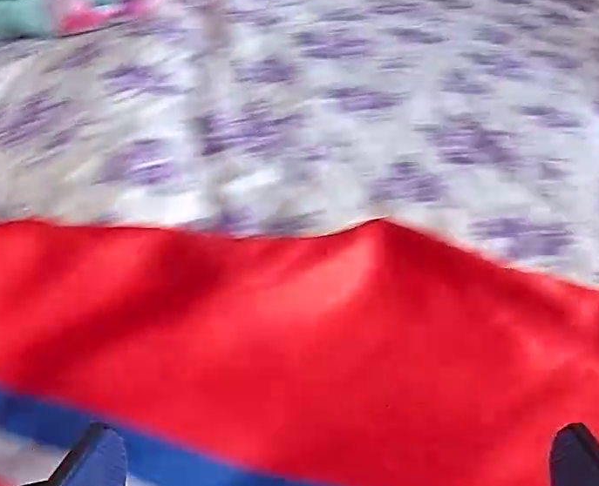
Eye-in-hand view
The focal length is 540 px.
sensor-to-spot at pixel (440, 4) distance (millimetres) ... 594
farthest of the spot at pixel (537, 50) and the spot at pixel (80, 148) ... spot at pixel (537, 50)
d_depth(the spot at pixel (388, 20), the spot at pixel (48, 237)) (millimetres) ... 330
